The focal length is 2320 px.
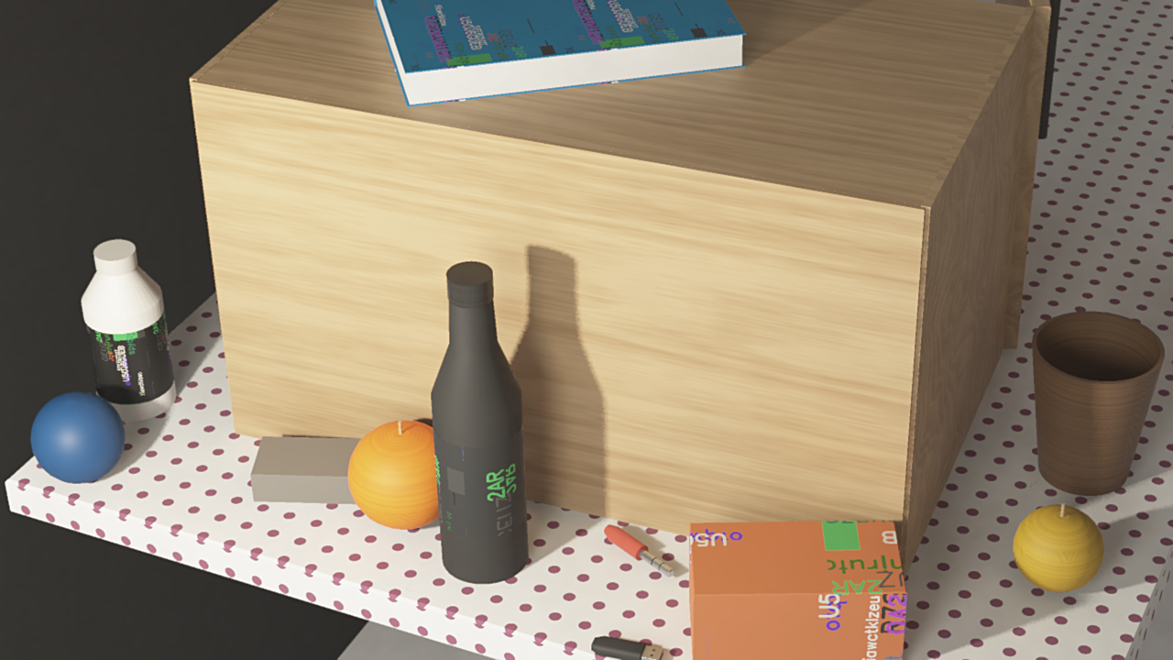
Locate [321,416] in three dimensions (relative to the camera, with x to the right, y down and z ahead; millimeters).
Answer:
(-193, 63, 1686)

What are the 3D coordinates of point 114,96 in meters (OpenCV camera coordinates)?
(-0.420, -0.207, 2.060)

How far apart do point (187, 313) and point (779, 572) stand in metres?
0.943

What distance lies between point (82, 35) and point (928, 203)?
88.8 cm

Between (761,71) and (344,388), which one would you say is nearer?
(761,71)

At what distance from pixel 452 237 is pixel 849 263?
276mm

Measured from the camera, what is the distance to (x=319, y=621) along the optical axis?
8.751 feet

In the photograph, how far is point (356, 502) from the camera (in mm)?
1611

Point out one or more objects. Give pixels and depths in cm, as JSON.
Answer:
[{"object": "bottle", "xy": [127, 335], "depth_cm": 170.2}, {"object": "block", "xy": [302, 470], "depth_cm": 164.7}]

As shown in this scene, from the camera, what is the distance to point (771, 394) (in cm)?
152.3

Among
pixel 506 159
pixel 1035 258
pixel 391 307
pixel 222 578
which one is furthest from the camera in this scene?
pixel 222 578

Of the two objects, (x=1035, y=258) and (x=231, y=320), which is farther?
(x=1035, y=258)

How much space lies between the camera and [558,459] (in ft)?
5.324

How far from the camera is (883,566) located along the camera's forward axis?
148.5 cm

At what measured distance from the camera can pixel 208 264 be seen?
2.270 meters

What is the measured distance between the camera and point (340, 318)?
1.629 meters

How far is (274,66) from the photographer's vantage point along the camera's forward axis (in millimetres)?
1583

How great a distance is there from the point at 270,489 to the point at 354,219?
214 mm
